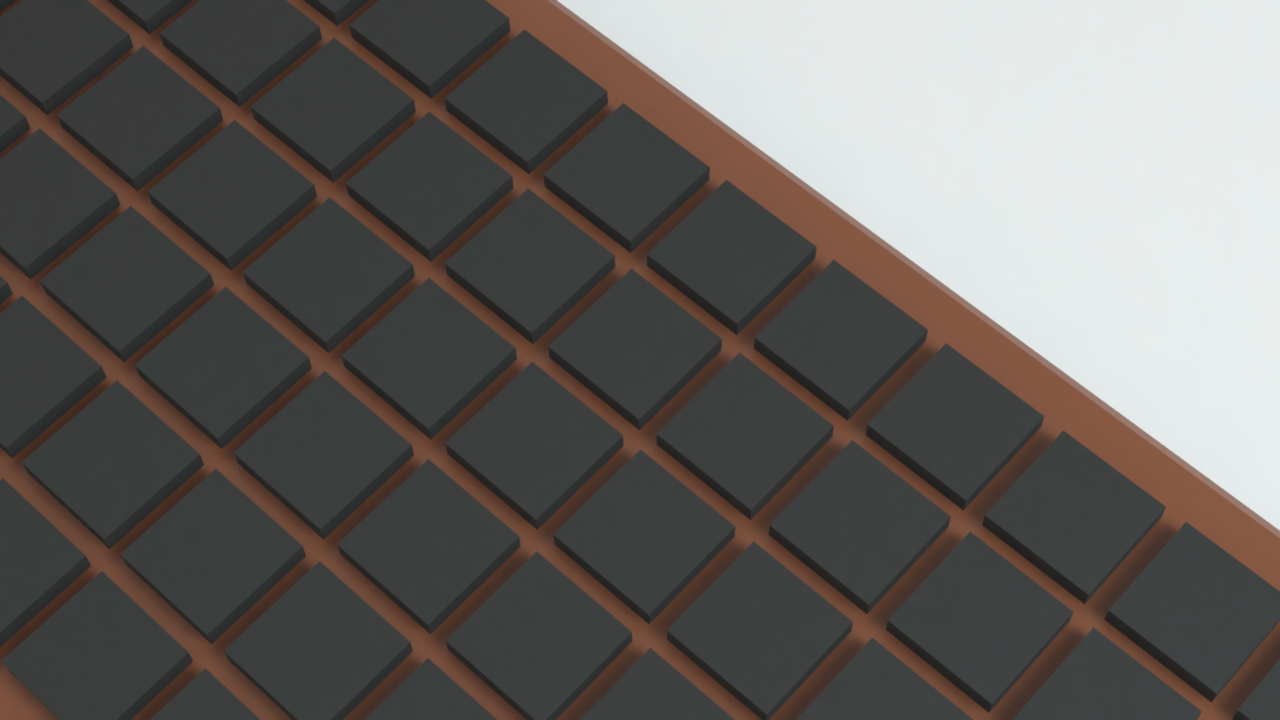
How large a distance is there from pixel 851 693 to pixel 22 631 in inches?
4.01

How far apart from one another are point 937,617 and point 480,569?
5.6 centimetres

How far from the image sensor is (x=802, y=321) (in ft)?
0.96

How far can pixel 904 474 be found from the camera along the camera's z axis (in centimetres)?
28.6

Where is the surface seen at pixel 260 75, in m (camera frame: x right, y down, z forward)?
(-0.053, -0.040, 0.314)

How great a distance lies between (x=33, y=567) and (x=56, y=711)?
0.02 meters

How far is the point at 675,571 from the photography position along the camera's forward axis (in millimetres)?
276

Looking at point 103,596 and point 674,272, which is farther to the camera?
point 674,272

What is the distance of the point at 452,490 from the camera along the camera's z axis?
0.28 m

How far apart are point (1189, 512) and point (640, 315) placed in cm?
7.4

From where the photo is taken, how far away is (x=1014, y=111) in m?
0.33

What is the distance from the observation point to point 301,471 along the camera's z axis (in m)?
0.28

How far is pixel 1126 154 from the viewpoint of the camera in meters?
0.33

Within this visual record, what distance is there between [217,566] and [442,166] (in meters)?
0.06

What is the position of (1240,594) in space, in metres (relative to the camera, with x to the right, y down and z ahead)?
(0.073, 0.029, 0.274)

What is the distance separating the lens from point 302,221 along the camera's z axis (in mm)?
302

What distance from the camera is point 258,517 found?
28.1 cm

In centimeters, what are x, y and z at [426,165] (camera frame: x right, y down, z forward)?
(-2.9, -2.6, 30.6)

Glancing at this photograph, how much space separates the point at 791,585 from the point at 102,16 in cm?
13.0
